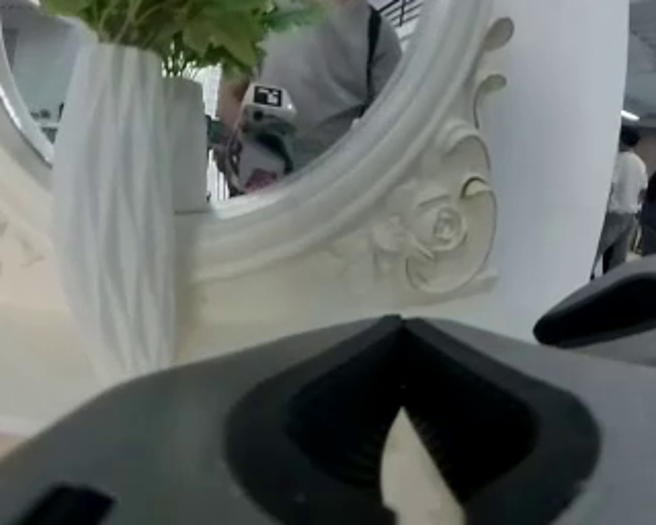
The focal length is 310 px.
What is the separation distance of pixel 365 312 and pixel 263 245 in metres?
0.13

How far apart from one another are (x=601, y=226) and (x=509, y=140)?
34.9 cm

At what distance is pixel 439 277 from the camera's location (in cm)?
32.5

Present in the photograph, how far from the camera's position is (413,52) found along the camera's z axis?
0.23 m

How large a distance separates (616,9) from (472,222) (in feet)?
1.68

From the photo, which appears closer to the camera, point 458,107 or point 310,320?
point 458,107

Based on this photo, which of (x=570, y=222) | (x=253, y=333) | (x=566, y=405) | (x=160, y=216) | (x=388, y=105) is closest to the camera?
(x=566, y=405)

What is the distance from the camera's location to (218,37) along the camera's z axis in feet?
0.56

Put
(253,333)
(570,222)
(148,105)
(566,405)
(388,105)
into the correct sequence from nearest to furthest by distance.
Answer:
1. (566,405)
2. (148,105)
3. (388,105)
4. (253,333)
5. (570,222)

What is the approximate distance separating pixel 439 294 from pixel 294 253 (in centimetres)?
17.0

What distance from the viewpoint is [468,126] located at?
0.26m

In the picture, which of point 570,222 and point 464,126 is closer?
point 464,126

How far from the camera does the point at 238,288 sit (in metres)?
0.28

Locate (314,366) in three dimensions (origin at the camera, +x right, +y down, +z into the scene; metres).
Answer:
(-0.004, 0.025, 0.077)

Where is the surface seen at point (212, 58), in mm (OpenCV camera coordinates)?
(-117, -177, 245)

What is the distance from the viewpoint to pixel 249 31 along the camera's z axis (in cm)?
16.4

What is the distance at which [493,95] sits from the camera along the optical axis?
269 millimetres

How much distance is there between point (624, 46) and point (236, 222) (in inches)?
27.19

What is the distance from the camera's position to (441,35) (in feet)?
0.68

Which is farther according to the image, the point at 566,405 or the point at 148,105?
the point at 148,105

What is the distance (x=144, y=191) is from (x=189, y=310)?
139mm

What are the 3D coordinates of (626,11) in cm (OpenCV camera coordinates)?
(54.3, -43.4, 26.9)

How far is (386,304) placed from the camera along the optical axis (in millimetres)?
325
